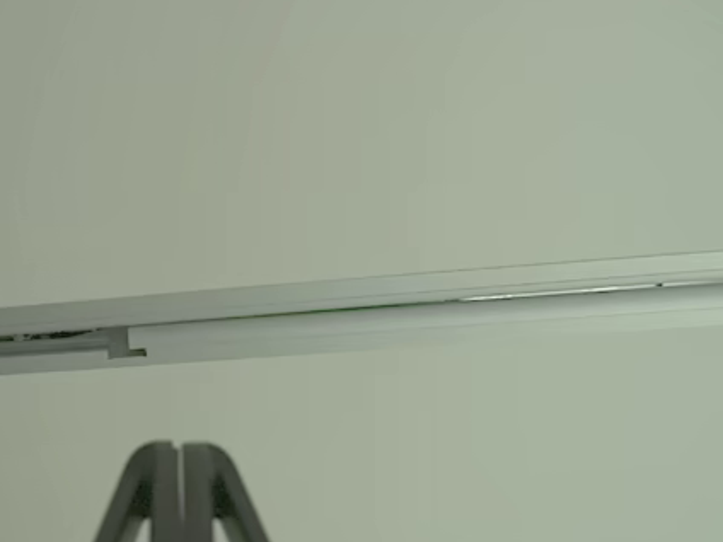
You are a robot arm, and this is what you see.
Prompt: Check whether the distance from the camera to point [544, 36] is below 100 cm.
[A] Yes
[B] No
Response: [A]

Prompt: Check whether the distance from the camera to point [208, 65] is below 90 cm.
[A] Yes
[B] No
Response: [A]

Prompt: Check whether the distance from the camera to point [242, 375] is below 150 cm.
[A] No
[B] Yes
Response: [B]

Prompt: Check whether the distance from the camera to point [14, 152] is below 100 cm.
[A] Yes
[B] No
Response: [A]

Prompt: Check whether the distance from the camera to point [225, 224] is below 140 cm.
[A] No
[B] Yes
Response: [B]

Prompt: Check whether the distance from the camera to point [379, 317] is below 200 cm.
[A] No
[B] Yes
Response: [B]

